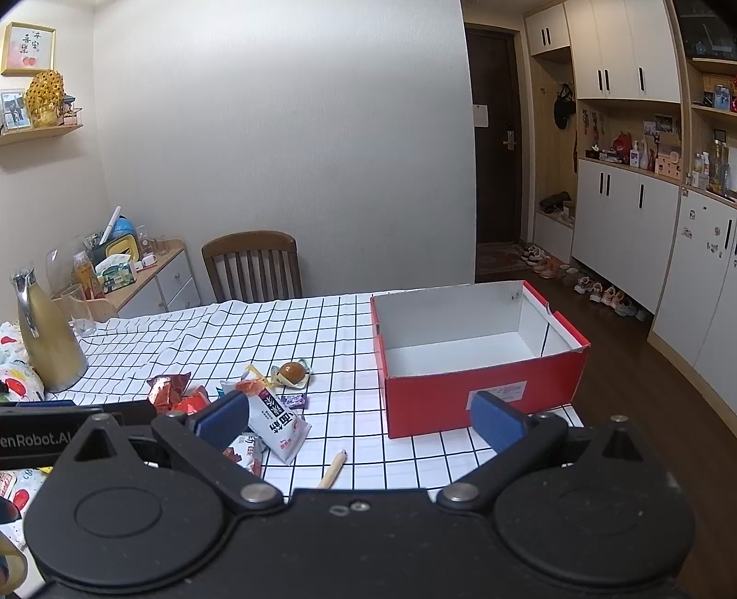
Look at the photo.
[request] In this picture, how far from the camera is the red cardboard box at [441, 403]? No need to be exact. Write numbers in words.
[reply] Thirty-nine centimetres
[request] Point [234, 104] is how far from the camera? No need to be exact. Write numbers in words.
[reply] One hundred eight centimetres
[request] Report the depth value at point [182, 129]. No need to be exact. Write numbers in words.
[reply] One hundred nine centimetres
[request] Looking at this photo, what's the depth of point [590, 314]? No need to be exact. Write numbers in words.
[reply] One hundred eighty-nine centimetres
[request] Find the distance between point [517, 117] and the camera. No need to be exact. Write numbers in words.
[reply] Two hundred forty-four centimetres
[request] Is the camera more than 70 centimetres away from point [133, 214]? True or false?
[reply] True
[request] So how far away from us is point [268, 433] in this picture? No need to be exact. Write numbers in words.
[reply] Forty centimetres
[request] What's the camera depth reading for point [357, 190]? No need to be exact. Write numbers in words.
[reply] One hundred twenty-nine centimetres
